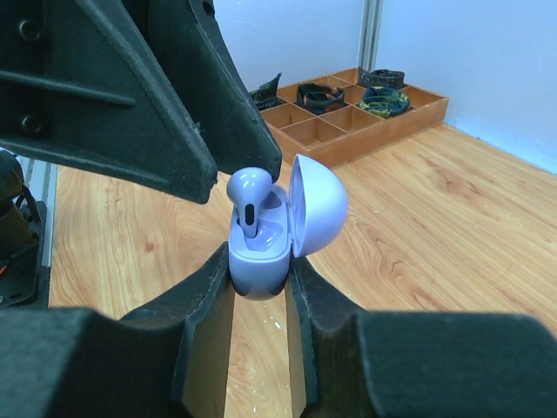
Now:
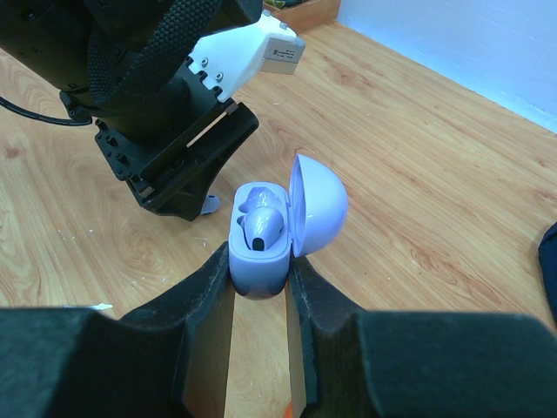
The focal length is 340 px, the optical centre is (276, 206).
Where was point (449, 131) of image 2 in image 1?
out of view
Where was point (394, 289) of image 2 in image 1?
out of view
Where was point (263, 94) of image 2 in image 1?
[364, 201]
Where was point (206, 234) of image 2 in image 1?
hidden
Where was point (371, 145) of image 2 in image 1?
[478, 264]
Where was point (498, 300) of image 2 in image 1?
out of view
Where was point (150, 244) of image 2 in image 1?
[246, 351]
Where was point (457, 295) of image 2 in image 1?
out of view
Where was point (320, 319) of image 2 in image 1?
on the gripper
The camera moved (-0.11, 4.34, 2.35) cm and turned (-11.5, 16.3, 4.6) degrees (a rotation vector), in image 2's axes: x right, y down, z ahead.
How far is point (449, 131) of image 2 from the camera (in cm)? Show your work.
Match in image 1: out of view, so can't triangulate
Depth: about 45.3 cm
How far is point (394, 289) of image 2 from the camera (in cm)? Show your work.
Match in image 1: out of view, so can't triangulate
Depth: about 28.7 cm
